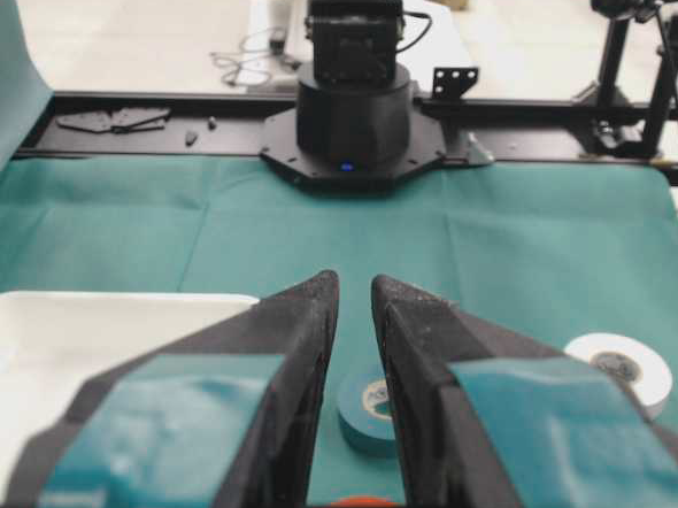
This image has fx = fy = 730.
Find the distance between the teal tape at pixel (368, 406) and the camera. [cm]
Somewhere near 46.3 cm.
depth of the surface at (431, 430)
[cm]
Roughly 7.5 cm.
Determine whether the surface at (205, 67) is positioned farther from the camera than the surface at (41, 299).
yes
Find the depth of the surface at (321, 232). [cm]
It's about 65.6 cm away.
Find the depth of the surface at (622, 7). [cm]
About 70.8 cm from the camera.
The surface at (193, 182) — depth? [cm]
Its depth is about 72.6 cm.
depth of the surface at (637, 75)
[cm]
109.5 cm.
